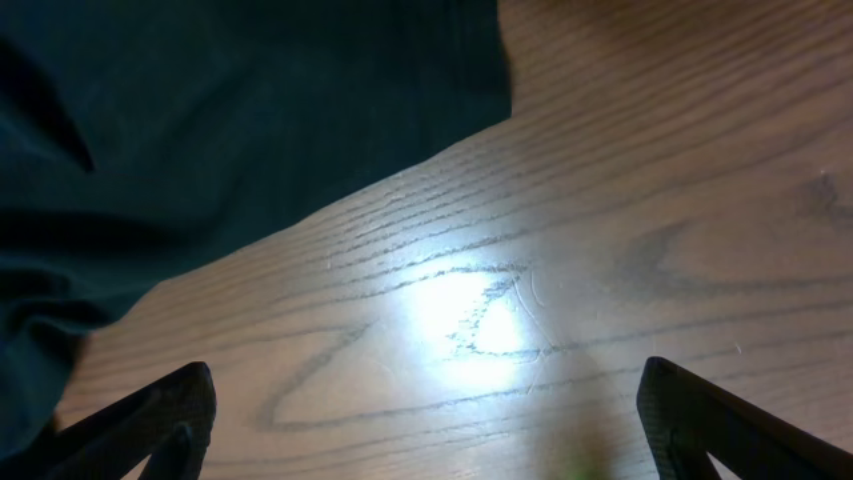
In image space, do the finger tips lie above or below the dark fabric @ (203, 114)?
below
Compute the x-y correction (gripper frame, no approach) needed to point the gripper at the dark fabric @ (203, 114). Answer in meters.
0.102 to the left, then 0.041 up
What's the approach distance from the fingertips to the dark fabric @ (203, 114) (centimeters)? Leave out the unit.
13.1
